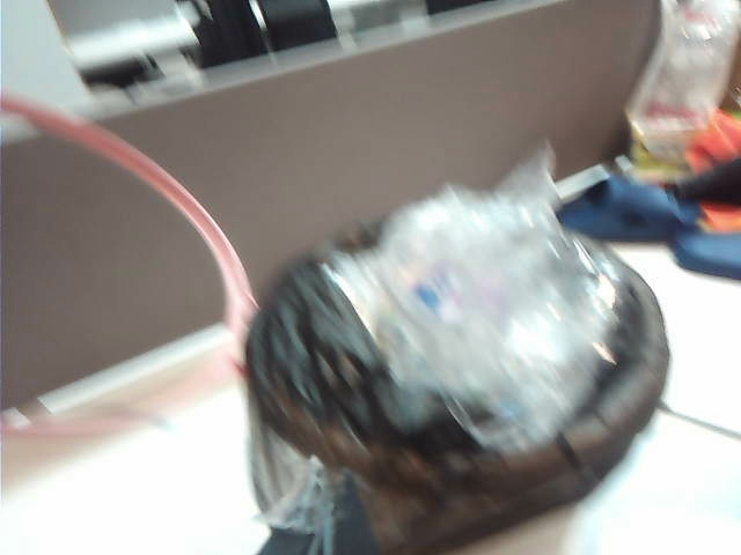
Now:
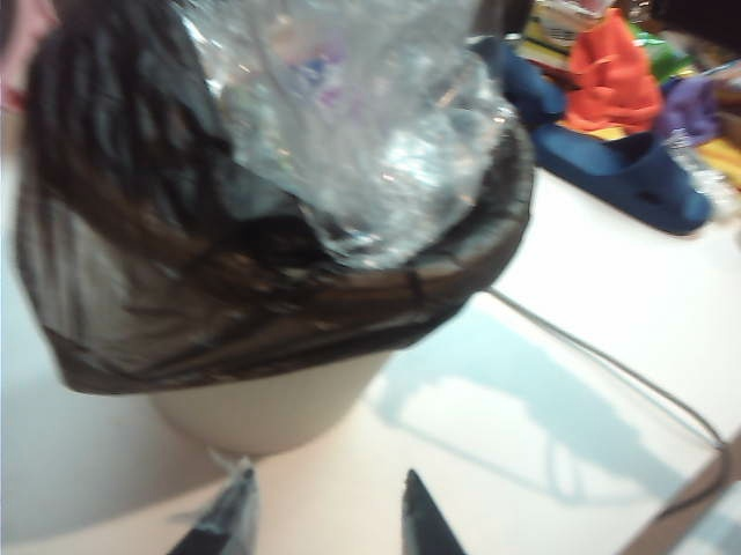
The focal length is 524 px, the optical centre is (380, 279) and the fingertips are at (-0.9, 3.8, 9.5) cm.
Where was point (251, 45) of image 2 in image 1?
[386, 291]
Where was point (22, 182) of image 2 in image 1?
[252, 429]
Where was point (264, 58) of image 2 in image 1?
[399, 298]
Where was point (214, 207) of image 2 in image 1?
[385, 425]
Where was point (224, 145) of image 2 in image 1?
[383, 373]
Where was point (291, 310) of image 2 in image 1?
[464, 501]
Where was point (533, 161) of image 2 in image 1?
[657, 303]
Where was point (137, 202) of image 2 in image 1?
[329, 432]
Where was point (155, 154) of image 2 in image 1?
[335, 391]
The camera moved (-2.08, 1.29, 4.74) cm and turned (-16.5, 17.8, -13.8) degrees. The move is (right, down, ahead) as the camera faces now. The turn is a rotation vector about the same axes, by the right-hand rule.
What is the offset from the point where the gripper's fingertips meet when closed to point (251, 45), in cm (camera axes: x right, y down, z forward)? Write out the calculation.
Match in image 1: (386, 291)
Lens distortion: small
Without the rotation = (386, 291) rotated by (16.5, -17.8, 13.8) degrees = (232, 114)
Shift in y = 114 - 45 = 69 px
Pixels from centre = 114 - 279 = -165 px
Depth = (focal length * move down - pixels from centre * move ahead) / shift = (524 * 1.29 - (-165) * 4.74) / 69 = (675.96 - (-782.1)) / 69 = 1458.06 / 69 = 21.1 cm
Right of the camera = (x - centre x) * depth / focal length = (251 - 380) * 21.1 / 524 = -5.2 cm
Down from the camera = (y - centre y) * depth / focal length = (45 - 279) * 21.1 / 524 = -9.4 cm
Offset = (right, down, depth) - fingertips = (-5.2, -9.4, 21.1) - (-0.9, 3.8, 9.5) = (-4.3, -13.2, 11.6) cm
Is that point where the fingertips would close? no
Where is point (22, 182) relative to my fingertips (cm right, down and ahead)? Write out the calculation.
Match in image 1: (252, 429)
Lens distortion: small
Without the rotation = (252, 429) rotated by (16.5, -17.8, 13.8) degrees = (48, 225)
Shift in y = 225 - 182 = 43 px
Pixels from centre = 225 - 279 = -54 px
Depth = (focal length * move down - pixels from centre * move ahead) / shift = (524 * 1.29 - (-54) * 4.74) / 43 = (675.96 - (-255.96)) / 43 = 931.92 / 43 = 21.7 cm
Right of the camera = (x - centre x) * depth / focal length = (22 - 380) * 21.7 / 524 = -14.8 cm
Down from the camera = (y - centre y) * depth / focal length = (182 - 279) * 21.7 / 524 = -4.0 cm
Offset = (right, down, depth) - fingertips = (-14.8, -4.0, 21.7) - (-0.9, 3.8, 9.5) = (-13.9, -7.8, 12.2) cm
Is that point where the fingertips would close? no
